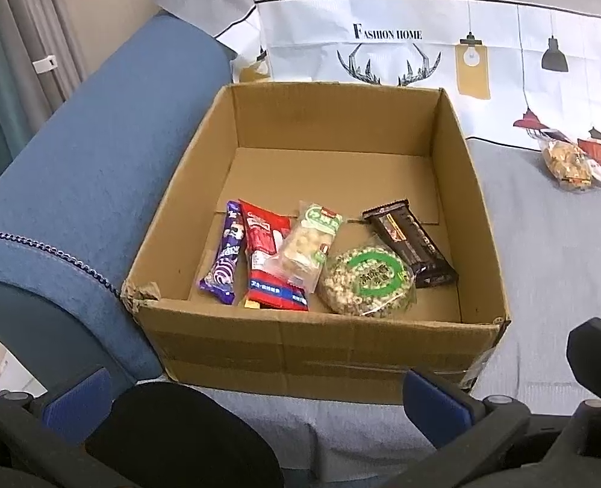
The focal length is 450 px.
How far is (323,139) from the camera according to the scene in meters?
0.576

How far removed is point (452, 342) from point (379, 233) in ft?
0.652

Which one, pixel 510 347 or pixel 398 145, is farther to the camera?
pixel 398 145

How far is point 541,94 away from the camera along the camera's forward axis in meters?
0.689

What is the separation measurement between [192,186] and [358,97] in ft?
0.766

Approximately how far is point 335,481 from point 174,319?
229mm

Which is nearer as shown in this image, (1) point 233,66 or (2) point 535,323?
(2) point 535,323

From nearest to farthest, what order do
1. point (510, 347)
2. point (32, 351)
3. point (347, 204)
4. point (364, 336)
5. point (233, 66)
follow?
point (364, 336) < point (32, 351) < point (510, 347) < point (347, 204) < point (233, 66)

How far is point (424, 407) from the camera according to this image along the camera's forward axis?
4.67 inches

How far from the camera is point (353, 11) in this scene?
703 mm

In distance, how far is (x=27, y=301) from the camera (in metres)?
0.293

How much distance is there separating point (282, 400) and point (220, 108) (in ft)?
1.116

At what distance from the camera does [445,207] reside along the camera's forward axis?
0.485m

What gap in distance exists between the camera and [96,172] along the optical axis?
0.380 m

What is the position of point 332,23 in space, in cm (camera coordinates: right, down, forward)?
(6.1, -38.4, 71.1)

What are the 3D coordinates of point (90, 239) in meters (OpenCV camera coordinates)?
(-0.168, -0.005, 0.333)

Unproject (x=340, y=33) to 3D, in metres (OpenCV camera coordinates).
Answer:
(0.075, -0.367, 0.719)

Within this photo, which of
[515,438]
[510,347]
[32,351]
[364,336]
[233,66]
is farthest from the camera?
[233,66]

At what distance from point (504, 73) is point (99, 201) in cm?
69.5

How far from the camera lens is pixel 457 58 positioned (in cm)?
71.6

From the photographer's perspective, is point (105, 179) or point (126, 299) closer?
point (126, 299)

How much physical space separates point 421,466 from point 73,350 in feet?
1.134

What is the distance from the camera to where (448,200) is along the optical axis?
47.4 centimetres
